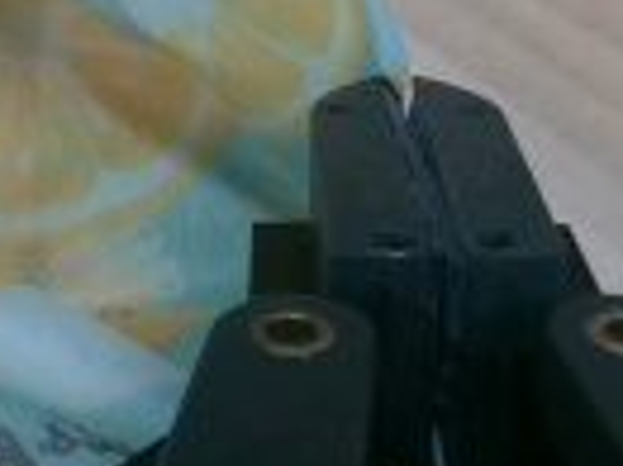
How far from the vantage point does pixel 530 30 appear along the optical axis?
139 mm

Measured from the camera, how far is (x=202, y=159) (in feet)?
0.397

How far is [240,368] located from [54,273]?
0.171ft

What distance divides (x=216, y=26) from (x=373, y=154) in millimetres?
27

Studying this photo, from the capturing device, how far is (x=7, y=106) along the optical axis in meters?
0.123

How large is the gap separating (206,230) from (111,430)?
3.0 centimetres

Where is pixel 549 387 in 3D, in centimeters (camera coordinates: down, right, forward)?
(1.0, 1.6, 7.2)

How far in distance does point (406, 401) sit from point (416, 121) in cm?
3.1

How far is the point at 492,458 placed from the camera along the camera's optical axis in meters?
0.082

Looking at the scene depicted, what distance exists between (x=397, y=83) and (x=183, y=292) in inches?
1.29

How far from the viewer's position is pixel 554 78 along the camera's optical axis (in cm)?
13.8

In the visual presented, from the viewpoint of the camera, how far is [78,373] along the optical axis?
9.6 centimetres

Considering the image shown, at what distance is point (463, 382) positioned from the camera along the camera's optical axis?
0.263ft

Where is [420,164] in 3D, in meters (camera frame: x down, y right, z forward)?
(-0.006, 0.010, 0.092)

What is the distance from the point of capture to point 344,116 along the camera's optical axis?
0.097m

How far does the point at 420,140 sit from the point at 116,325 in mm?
40

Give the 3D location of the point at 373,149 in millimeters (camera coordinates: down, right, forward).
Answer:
(-7, 5, 91)

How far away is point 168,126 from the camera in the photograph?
121 millimetres
